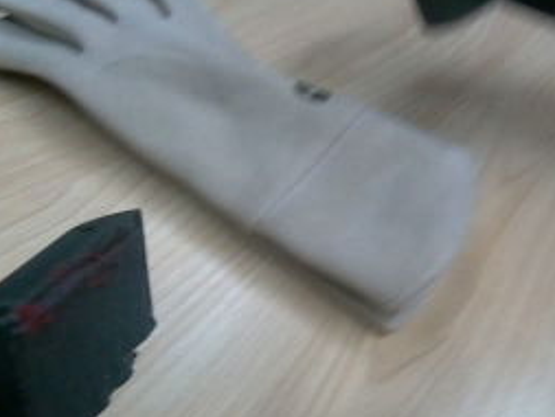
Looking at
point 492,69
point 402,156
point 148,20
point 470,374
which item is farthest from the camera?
point 492,69

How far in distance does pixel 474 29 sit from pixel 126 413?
0.35 m

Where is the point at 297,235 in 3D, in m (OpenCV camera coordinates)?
(0.007, 0.009, 0.161)

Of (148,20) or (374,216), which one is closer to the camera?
(374,216)

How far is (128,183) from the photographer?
0.623ft

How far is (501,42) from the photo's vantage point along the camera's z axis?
342 mm

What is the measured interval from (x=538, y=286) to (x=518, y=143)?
10.1 centimetres

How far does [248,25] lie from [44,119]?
14.6cm

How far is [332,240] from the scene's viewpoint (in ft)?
0.52

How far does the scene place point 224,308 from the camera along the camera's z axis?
0.15 meters

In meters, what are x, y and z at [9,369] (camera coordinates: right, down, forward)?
(-0.033, 0.020, 0.061)

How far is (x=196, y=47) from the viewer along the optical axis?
19.7cm

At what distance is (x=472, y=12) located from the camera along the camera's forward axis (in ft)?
0.50

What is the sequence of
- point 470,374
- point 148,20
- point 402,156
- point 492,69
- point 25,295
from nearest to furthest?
point 25,295 < point 470,374 < point 402,156 < point 148,20 < point 492,69

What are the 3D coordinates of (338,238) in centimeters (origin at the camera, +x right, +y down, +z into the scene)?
(2.1, 1.0, 15.8)

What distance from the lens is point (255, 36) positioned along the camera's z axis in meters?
0.29

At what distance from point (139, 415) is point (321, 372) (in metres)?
0.05

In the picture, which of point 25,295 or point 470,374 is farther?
point 470,374

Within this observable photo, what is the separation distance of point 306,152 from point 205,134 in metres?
0.04

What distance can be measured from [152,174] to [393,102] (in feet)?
0.46

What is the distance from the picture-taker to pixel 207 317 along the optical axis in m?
0.15

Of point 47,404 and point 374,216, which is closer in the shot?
point 47,404

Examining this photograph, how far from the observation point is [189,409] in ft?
0.42
